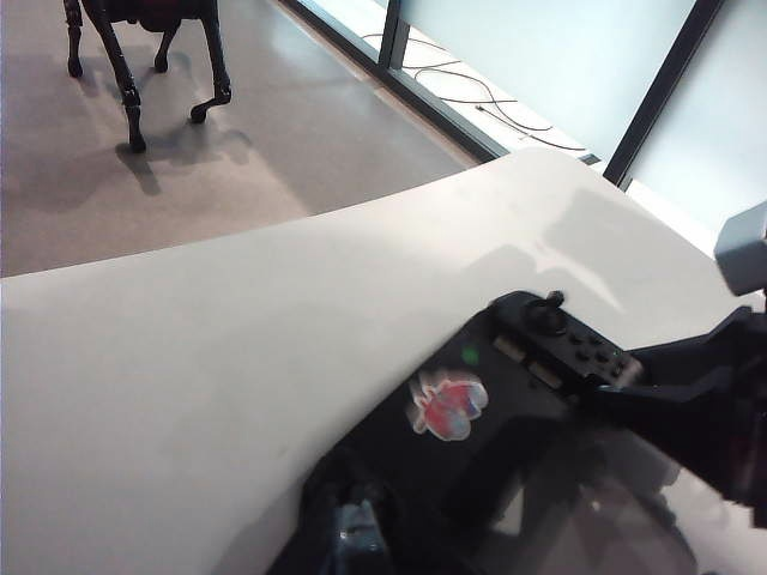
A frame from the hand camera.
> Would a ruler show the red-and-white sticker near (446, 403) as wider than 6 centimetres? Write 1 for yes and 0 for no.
0
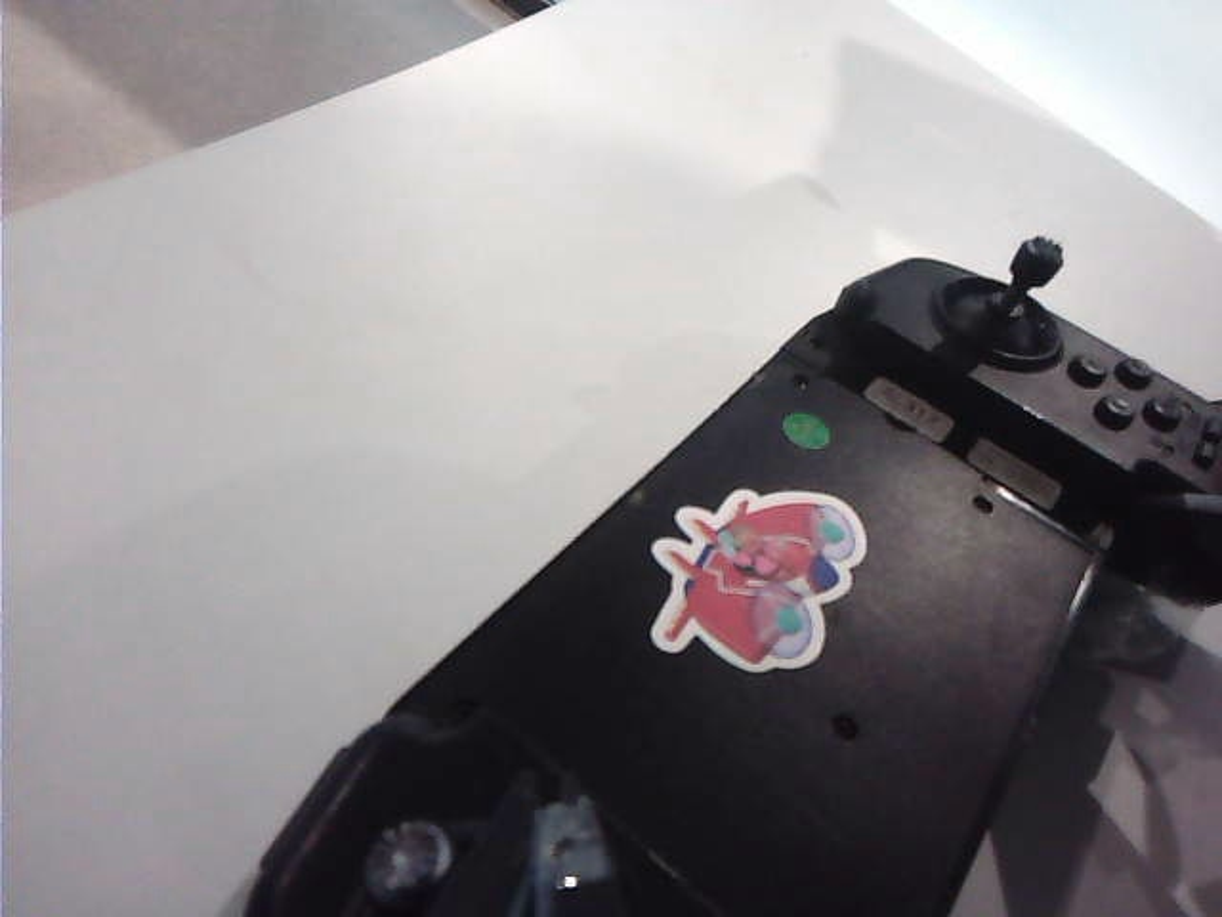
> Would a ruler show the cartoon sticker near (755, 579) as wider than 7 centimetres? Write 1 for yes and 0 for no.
0
